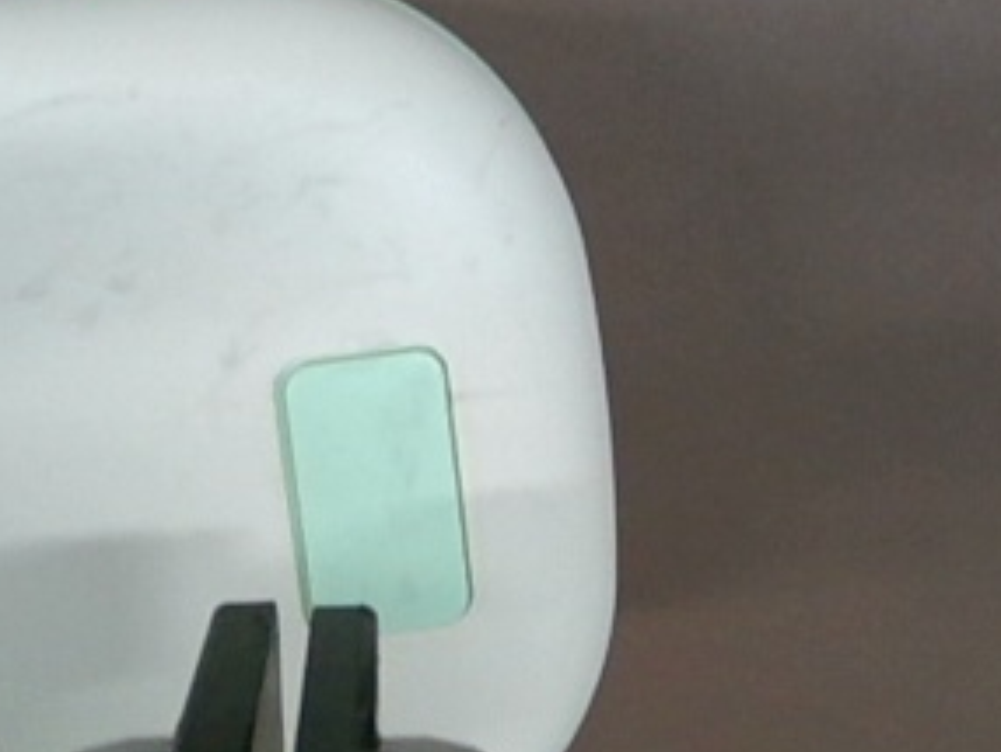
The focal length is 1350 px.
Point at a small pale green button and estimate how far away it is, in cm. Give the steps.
Position in the image: (365, 421)
Edges: (359, 358), (392, 626)
Size in the image = √((392 − 359)² + (626 − 358)²) = 270 px
Physical size ≈ 4.2 cm
Distance from the camera = focal length × physical size ÷ size in the image = 1350 × 4.2 ÷ 270 = 21.0 cm
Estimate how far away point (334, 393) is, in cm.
19.9
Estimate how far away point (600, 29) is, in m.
0.378
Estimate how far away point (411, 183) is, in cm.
19.9
